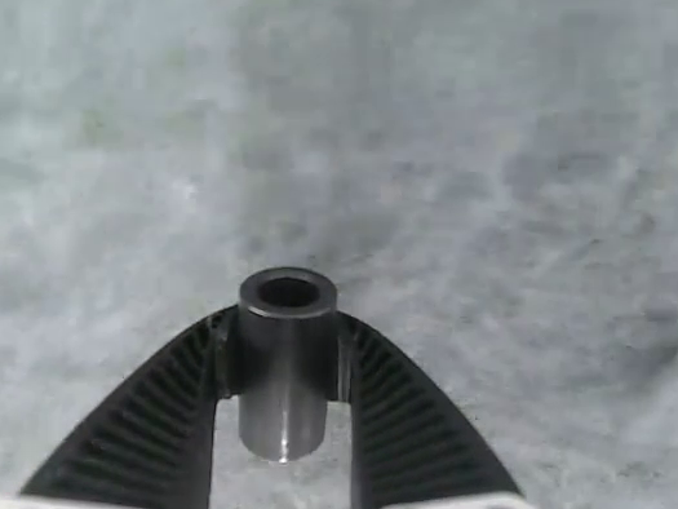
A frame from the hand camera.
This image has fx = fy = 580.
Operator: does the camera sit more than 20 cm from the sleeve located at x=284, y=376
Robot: No.
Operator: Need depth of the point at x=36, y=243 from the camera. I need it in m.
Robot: 0.134
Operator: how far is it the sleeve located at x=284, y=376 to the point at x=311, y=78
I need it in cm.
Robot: 6.1
